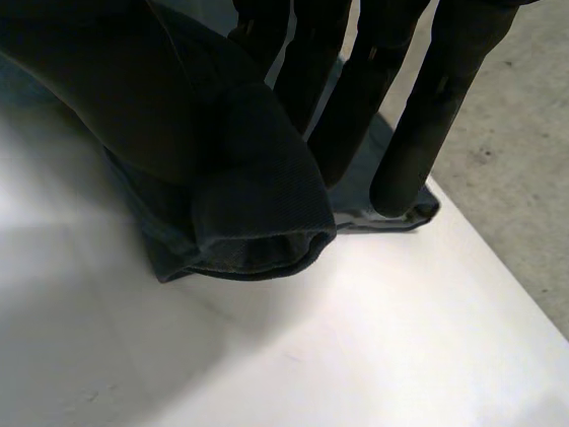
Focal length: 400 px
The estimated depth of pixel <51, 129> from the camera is 0.165 m.
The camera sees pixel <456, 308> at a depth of 0.336 m.
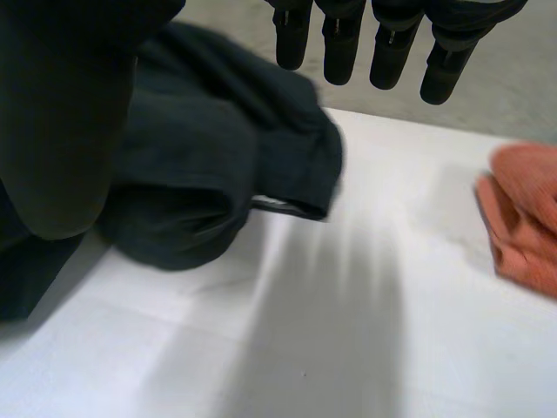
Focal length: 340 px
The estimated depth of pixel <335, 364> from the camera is 0.190 m.
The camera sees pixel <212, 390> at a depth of 0.172 m.
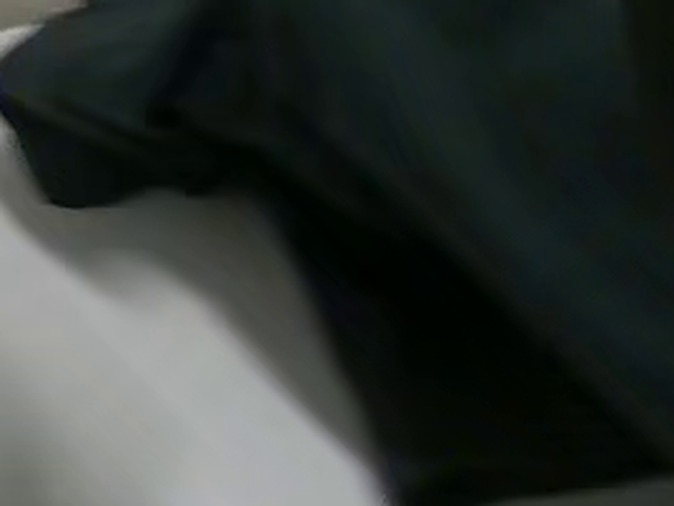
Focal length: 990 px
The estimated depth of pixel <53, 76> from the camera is 0.400 m.
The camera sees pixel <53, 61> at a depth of 0.403 m.
